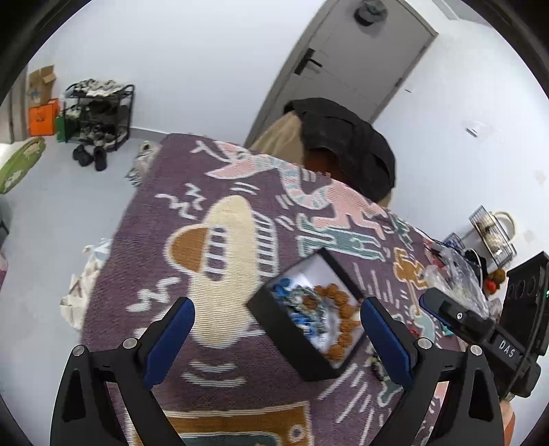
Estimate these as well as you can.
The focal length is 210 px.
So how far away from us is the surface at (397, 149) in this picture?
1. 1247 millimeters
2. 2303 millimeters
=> 1.
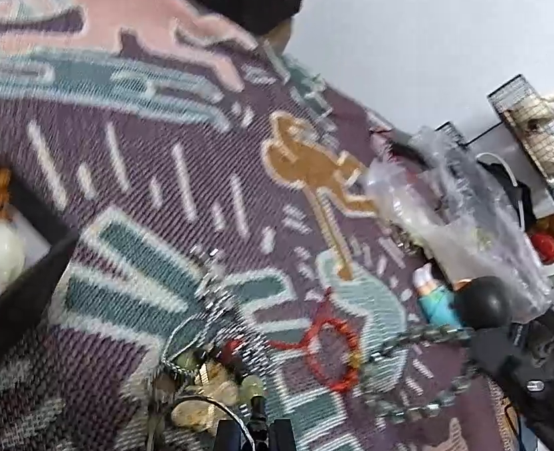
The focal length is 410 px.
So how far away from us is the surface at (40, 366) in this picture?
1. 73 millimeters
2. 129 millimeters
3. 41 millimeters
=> 2.
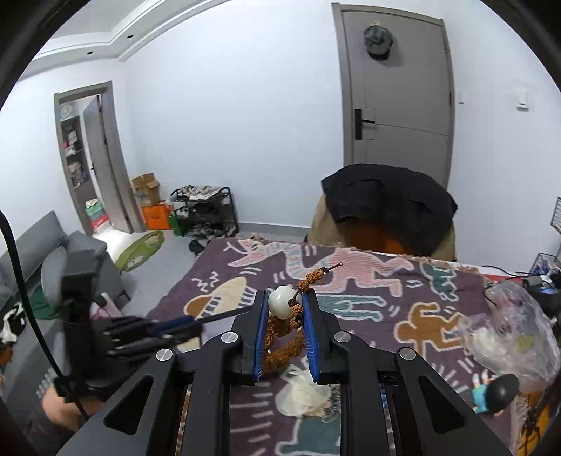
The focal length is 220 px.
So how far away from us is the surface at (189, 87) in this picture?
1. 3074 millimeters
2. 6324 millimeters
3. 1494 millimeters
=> 3.
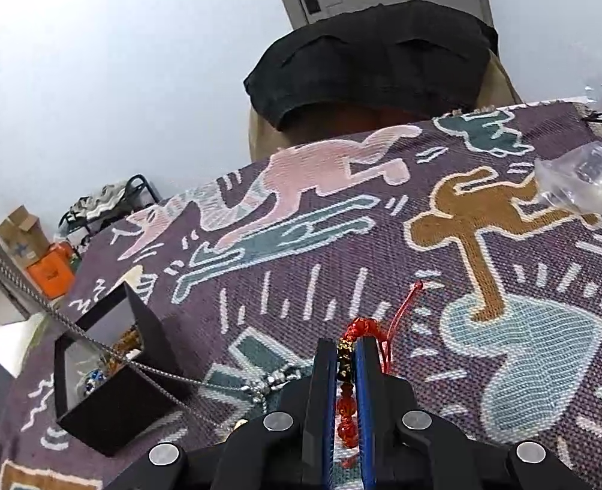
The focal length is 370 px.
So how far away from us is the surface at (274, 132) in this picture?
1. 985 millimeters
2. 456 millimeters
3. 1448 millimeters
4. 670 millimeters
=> 4.
